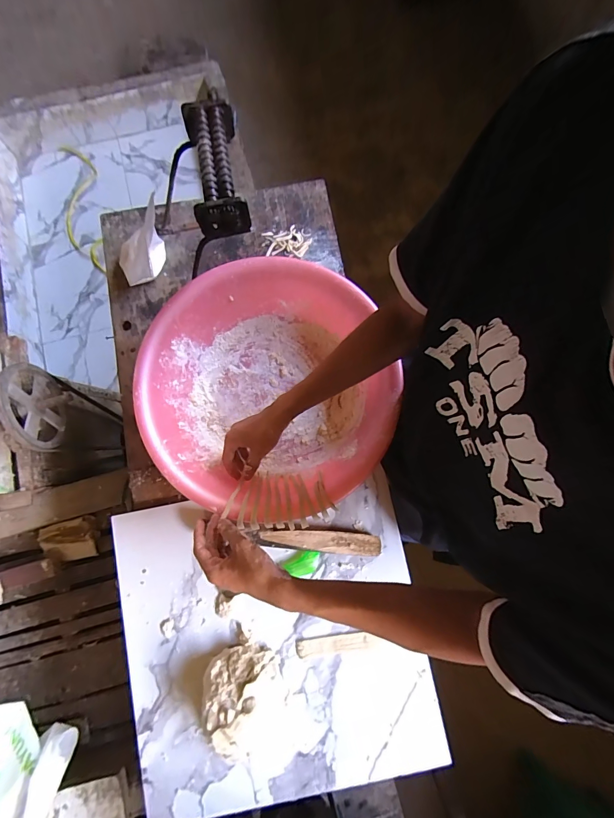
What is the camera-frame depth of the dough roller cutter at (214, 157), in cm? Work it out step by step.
Edge pixels: (207, 90), (232, 235)
Physical span across the view ~ 21.3 cm
Span in the image = sqrt((232 - 207)**2 + (235 - 90)**2) = 147 px
Focal length ~ 360 px
Depth = focal length * physical span / span in the image = 360 * 21.3 / 147 = 52.2 cm
